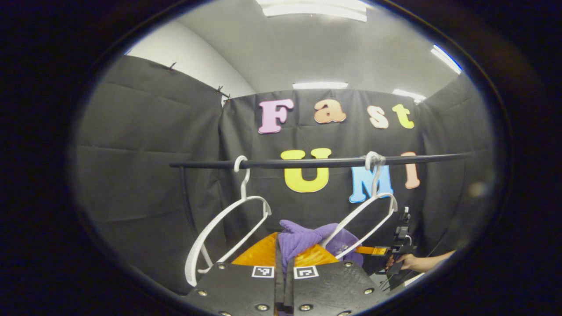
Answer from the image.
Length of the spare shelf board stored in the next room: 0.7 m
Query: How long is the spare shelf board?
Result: The spare shelf board is 0.7 m long.
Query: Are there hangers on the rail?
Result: Yes, white hangers are hanging on the rail.
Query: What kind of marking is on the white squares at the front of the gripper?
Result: Black and white square tag patterns
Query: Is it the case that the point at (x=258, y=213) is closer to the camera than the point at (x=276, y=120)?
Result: Yes
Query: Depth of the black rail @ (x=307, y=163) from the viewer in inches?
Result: I'd estimate 10 inches.
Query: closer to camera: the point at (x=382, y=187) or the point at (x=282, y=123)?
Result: It looks like the point at (x=382, y=187) is nearer.
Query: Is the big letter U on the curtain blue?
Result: No, it's yellow.
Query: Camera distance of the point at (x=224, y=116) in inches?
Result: Depth: 45 inches.
